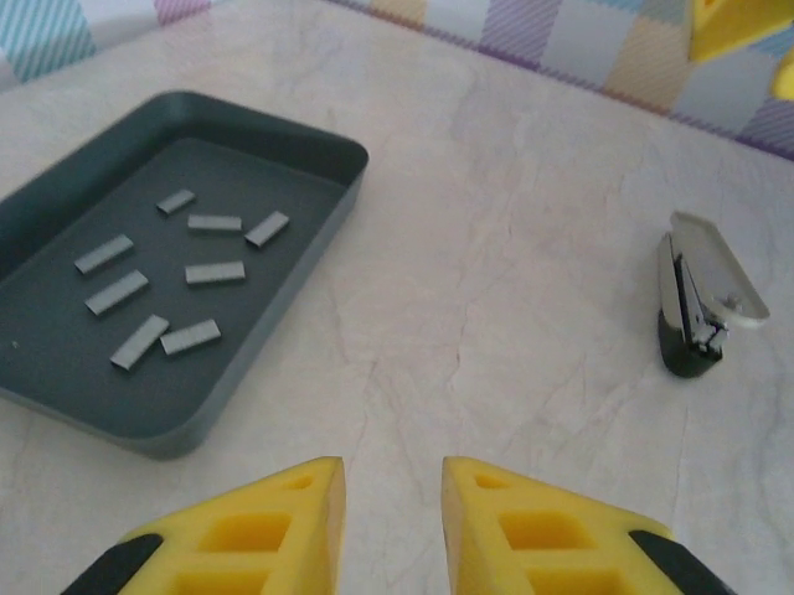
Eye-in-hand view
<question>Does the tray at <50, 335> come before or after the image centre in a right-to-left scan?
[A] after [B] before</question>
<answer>[A] after</answer>
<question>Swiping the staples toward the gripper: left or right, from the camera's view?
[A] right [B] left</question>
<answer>[A] right</answer>
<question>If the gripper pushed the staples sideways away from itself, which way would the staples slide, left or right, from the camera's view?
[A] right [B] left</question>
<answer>[B] left</answer>
